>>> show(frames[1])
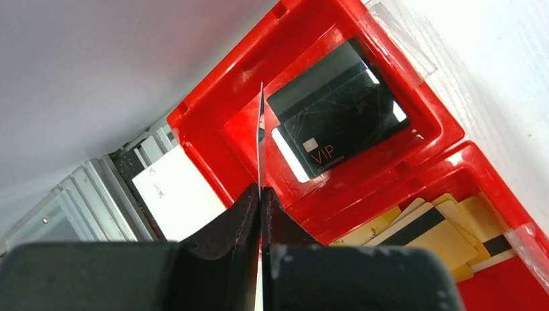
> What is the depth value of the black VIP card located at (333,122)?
233 millimetres
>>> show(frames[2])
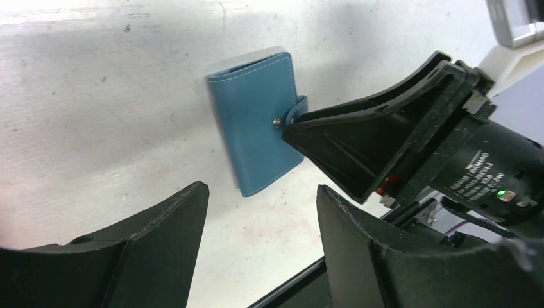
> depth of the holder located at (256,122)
222 millimetres
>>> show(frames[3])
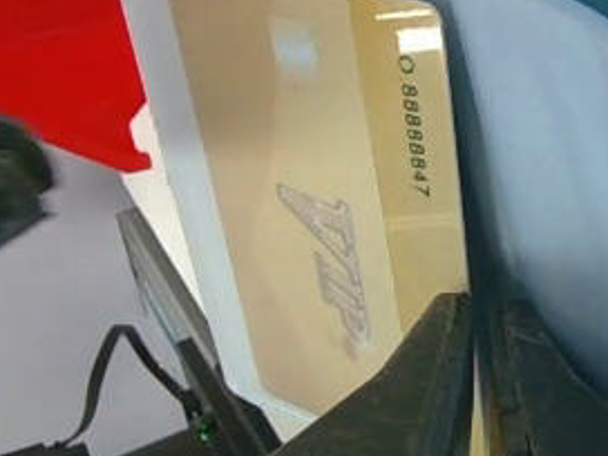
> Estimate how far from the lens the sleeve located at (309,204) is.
162 millimetres
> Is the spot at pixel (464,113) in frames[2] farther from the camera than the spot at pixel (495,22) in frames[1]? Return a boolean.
false
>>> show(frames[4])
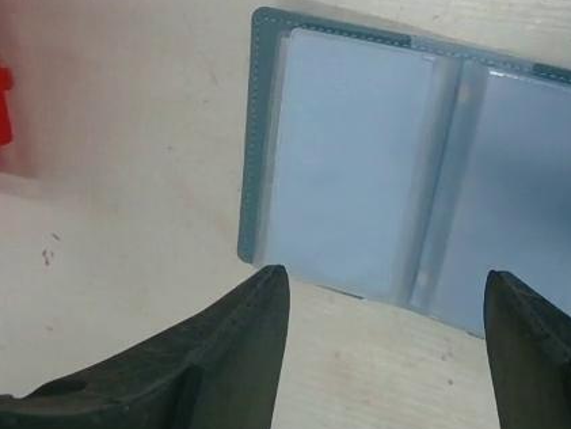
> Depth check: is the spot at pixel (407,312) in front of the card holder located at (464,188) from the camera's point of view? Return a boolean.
false
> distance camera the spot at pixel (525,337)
96 millimetres
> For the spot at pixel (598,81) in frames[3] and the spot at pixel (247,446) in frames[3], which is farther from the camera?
the spot at pixel (247,446) in frames[3]
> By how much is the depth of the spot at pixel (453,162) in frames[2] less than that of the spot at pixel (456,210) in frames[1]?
49 millimetres
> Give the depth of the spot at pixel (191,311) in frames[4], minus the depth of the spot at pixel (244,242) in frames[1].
218 millimetres
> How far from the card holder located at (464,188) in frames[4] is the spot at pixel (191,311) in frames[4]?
153 millimetres
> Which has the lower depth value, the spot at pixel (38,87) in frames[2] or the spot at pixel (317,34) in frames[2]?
the spot at pixel (38,87) in frames[2]
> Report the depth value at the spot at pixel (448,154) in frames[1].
148 millimetres
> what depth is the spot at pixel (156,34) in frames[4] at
255 millimetres
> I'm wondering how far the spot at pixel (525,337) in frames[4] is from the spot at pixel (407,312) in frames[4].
142 millimetres
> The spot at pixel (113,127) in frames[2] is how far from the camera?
177 millimetres
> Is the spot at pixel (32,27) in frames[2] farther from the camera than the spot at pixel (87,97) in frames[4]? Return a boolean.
false
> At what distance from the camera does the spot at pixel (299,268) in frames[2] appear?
347 millimetres
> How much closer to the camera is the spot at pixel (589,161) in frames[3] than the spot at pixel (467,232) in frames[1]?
115 millimetres
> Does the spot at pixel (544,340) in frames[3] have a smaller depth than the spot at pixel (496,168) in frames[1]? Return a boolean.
true
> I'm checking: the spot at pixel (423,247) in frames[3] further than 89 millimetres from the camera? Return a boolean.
true
